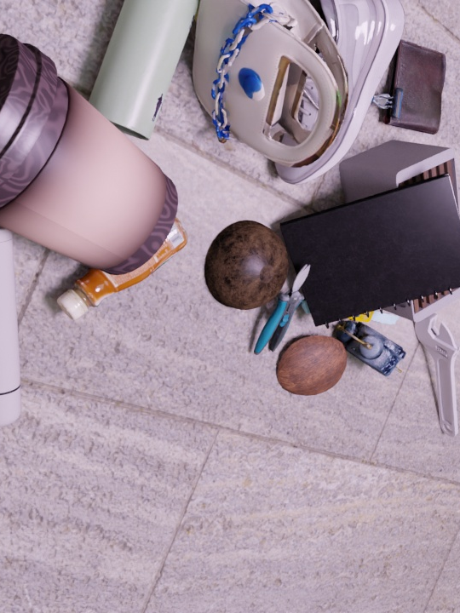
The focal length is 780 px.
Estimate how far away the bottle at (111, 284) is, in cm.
91.3
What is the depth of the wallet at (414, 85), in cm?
114.0
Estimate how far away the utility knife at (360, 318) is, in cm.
119.6
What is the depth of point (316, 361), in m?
1.138
